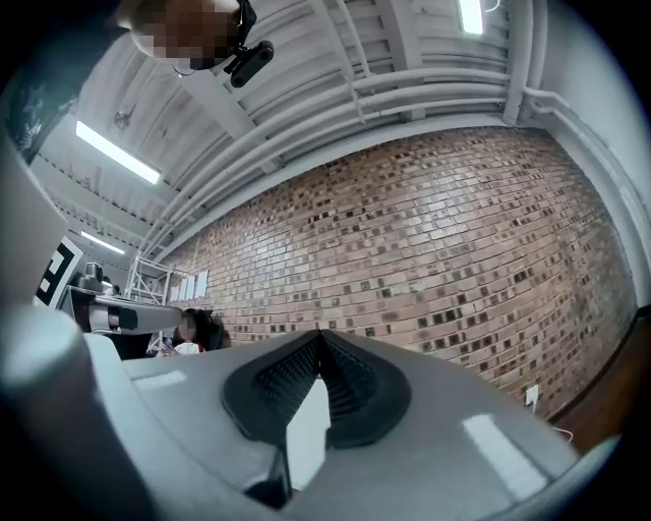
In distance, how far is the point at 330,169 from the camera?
115.9 cm

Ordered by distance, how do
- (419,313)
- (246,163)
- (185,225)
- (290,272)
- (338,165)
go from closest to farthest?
1. (419,313)
2. (290,272)
3. (338,165)
4. (246,163)
5. (185,225)

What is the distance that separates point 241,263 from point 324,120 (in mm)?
1309

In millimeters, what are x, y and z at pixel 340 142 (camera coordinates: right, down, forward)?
(143, -1049, 1262)

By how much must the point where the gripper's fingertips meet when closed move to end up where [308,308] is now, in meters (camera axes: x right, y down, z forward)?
(-0.085, 0.253, 0.717)

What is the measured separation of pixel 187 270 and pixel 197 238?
0.439m

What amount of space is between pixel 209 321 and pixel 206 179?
1.753 meters

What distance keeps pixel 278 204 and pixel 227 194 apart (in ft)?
4.014

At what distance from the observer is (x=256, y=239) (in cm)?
118.8

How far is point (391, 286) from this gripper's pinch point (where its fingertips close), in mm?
690

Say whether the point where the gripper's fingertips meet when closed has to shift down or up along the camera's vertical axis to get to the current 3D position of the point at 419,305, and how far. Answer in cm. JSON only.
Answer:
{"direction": "down", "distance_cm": 18.6}

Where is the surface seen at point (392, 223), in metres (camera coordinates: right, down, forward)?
(0.376, -0.172, 0.812)

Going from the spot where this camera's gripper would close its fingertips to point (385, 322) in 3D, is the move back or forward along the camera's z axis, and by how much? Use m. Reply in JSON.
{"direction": "forward", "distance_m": 0.551}

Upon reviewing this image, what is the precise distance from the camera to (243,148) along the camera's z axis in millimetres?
1234

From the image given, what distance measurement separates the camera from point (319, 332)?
10.2cm

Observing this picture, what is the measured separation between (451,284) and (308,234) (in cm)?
85.5

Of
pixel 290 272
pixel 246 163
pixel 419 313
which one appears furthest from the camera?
pixel 246 163

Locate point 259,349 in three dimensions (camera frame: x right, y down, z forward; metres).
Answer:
(-0.036, 0.053, 0.074)

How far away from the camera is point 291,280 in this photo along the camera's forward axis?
0.928 meters

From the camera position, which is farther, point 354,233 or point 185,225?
point 185,225

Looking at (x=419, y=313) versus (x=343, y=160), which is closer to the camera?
(x=419, y=313)

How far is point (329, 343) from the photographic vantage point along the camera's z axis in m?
0.092

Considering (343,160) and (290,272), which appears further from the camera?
(343,160)

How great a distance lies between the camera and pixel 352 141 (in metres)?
1.187

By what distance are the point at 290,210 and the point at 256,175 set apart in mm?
966

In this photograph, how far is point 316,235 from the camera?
97.4 centimetres

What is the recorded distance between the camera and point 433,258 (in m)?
0.665
